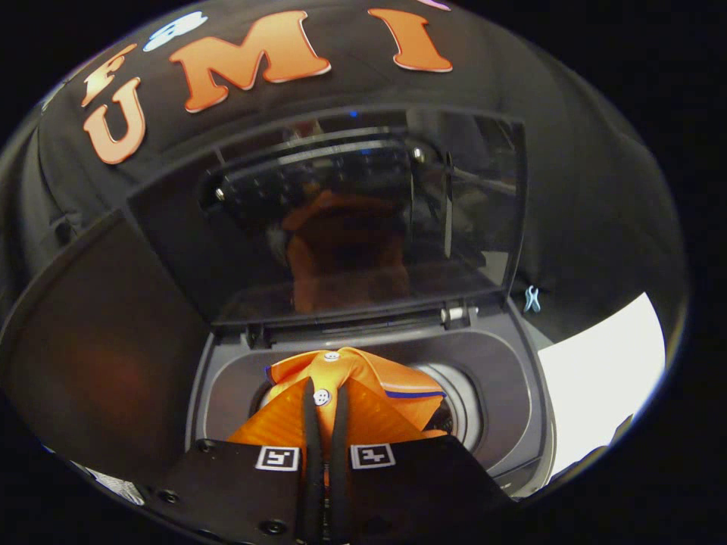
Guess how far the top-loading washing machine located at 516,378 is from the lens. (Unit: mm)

198 mm.

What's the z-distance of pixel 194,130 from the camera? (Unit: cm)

42.0 cm.

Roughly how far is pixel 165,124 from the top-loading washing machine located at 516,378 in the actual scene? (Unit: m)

0.952 m.

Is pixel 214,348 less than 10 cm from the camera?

No.

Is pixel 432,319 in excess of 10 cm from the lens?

Yes.

